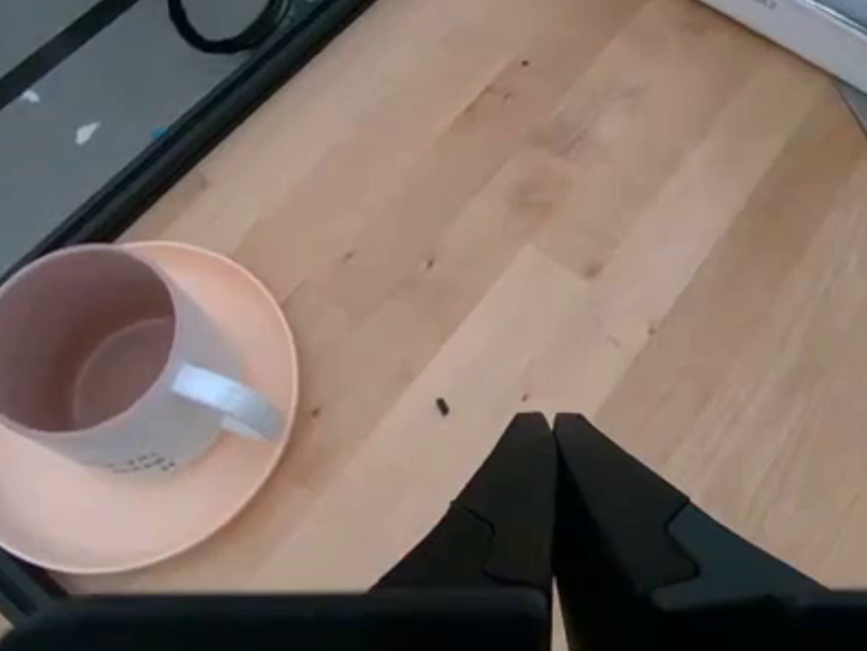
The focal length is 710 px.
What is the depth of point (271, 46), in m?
0.478
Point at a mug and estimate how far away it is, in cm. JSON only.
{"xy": [105, 363], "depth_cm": 39.7}
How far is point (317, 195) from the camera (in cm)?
45.4
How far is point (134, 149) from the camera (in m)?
1.517
